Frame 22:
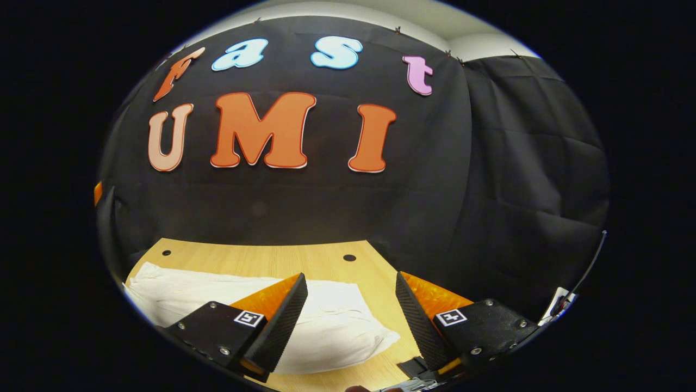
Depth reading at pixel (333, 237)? 77.4 cm
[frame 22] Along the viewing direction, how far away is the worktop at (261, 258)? 57.4 cm
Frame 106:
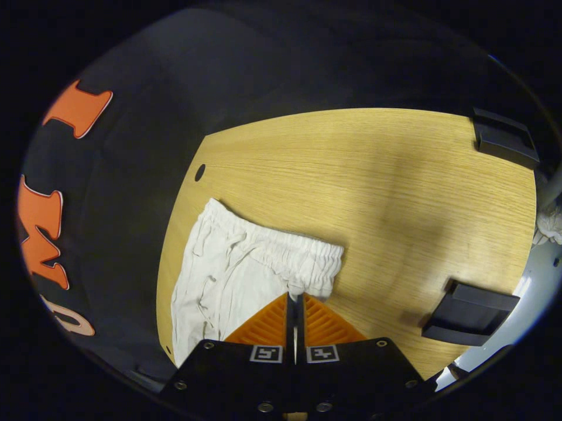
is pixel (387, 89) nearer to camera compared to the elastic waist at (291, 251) No
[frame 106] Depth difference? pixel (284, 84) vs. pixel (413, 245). 37.1 cm
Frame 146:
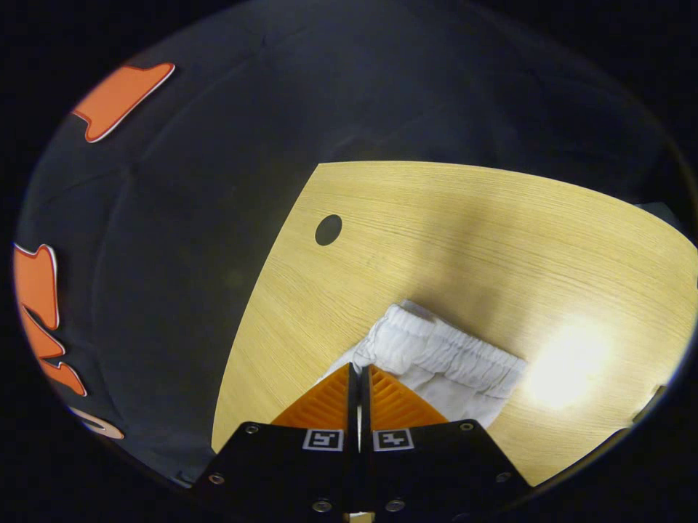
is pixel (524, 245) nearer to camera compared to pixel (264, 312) Yes
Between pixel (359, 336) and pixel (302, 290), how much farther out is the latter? 8.8 cm
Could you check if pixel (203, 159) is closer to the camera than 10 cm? No
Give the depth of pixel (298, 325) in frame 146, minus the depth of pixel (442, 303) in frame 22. 24.6 cm
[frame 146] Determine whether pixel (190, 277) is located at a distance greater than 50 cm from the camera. No
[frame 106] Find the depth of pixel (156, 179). 49.6 cm
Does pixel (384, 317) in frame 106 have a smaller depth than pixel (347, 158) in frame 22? Yes
